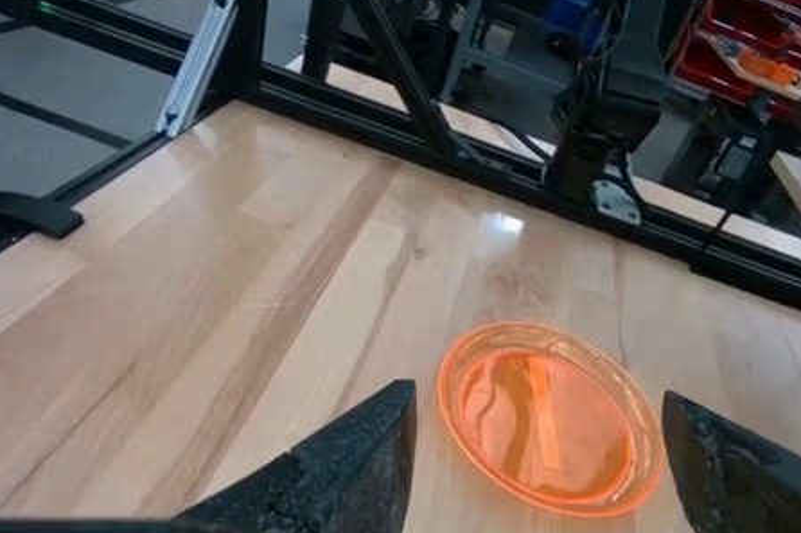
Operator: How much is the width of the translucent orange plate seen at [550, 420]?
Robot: 159 millimeters
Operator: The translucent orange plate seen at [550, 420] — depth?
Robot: 382 millimeters
